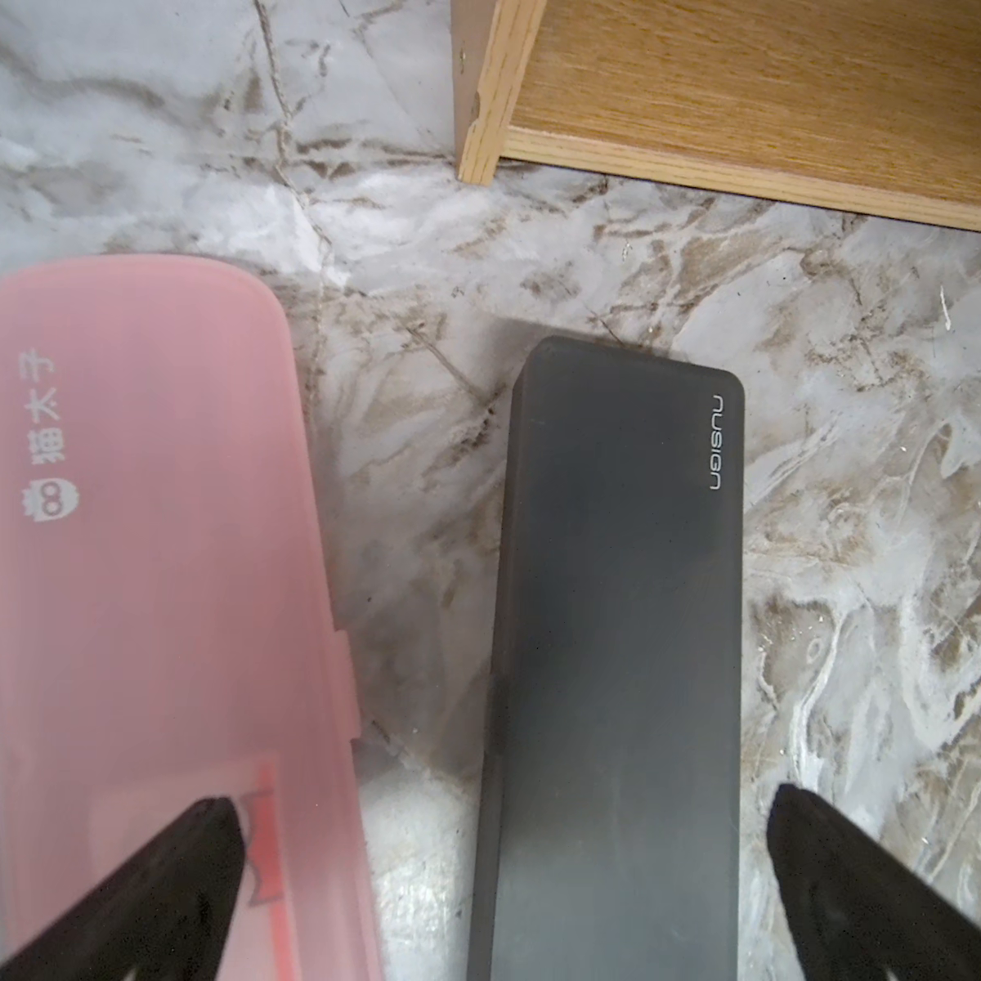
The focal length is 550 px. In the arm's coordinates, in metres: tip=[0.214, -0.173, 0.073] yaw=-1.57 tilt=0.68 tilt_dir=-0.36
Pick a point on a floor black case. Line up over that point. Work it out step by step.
Floor black case: at (623, 595)
Going straight down, the gripper lands at: (443, 736)
Offset right in the picture ≈ 0.044 m
Offset up in the picture ≈ 0.037 m
Picture right, in the arm's axes = (cos(yaw), sin(yaw)) = (cos(-1.57), sin(-1.57)) = (0.001, -1.000)
Picture up, in the arm's axes = (-sin(yaw), cos(yaw)) = (1.000, 0.001)
Move = offset right × picture right + offset up × picture up = 0.044 × (0.001, -1.000) + 0.037 × (1.000, 0.001) = (0.037, -0.044) m
Target = tip + move = (0.214, -0.173) + (0.037, -0.044) = (0.251, -0.217) m
Length of the move = √(0.037² + (-0.044)²) = 0.057 m
Lined up to begin with (within 0.02 m)? 0.057 ≥ 0.02, so no
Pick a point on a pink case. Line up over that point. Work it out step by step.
Pink case: at (137, 551)
Going straight down, the gripper lands at: (443, 736)
Offset right in the picture ≈ -0.075 m
Offset up in the picture ≈ 0.046 m
Picture right, in the arm's axes = (cos(yaw), sin(yaw)) = (cos(-1.57), sin(-1.57)) = (0.001, -1.000)
Picture up, in the arm's axes = (-sin(yaw), cos(yaw)) = (1.000, 0.001)
Move = offset right × picture right + offset up × picture up = -0.075 × (0.001, -1.000) + 0.046 × (1.000, 0.001) = (0.046, 0.075) m
Target = tip + move = (0.214, -0.173) + (0.046, 0.075) = (0.260, -0.098) m
Length of the move = √(0.046² + 0.075²) = 0.088 m
Lined up to begin with (within 0.02 m)? 0.088 ≥ 0.02, so no
